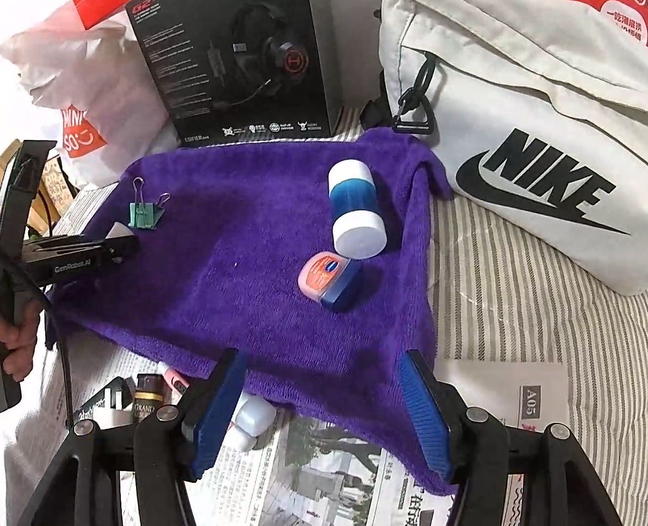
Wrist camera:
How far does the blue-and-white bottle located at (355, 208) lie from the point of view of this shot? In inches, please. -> 7.9 inches
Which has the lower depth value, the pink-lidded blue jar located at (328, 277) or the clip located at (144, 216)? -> the pink-lidded blue jar
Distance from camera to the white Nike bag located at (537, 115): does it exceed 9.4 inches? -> nope
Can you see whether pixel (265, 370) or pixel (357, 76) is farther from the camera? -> pixel (357, 76)
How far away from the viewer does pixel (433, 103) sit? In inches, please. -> 7.4 inches
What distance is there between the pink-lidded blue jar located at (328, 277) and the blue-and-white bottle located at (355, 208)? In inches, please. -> 2.0 inches
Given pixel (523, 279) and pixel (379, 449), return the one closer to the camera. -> pixel (379, 449)
